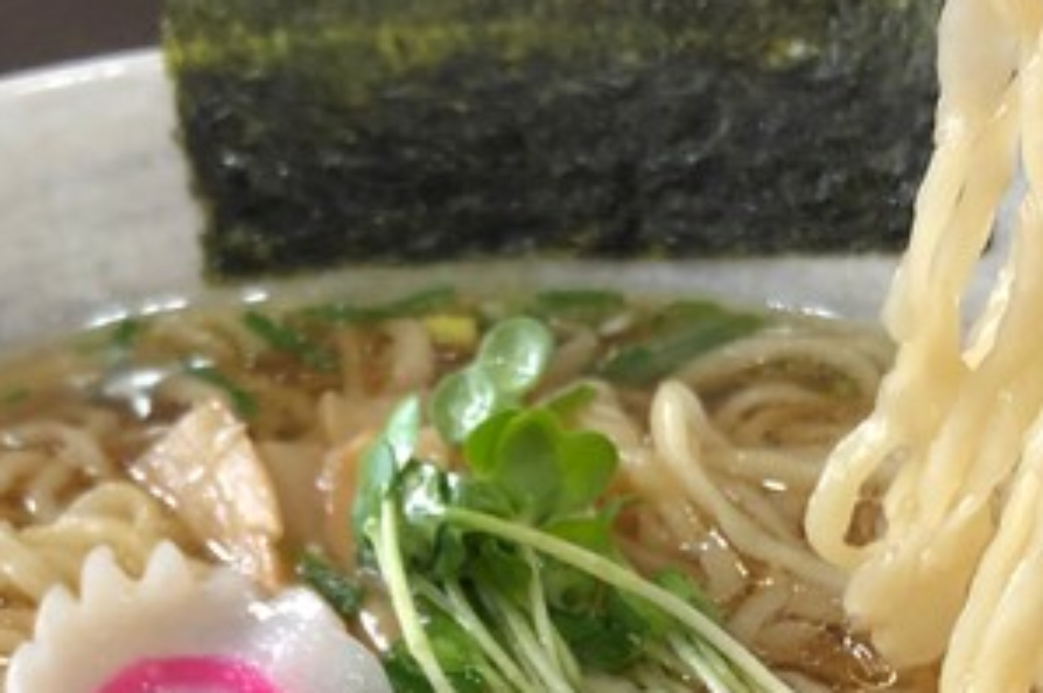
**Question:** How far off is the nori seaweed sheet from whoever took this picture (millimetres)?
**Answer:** 363 mm

